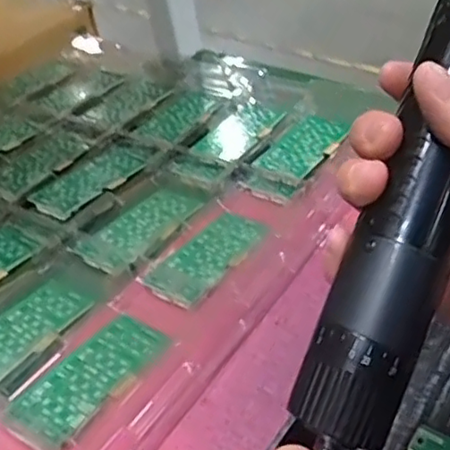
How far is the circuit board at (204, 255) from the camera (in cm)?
45.0
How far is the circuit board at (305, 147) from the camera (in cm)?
54.2
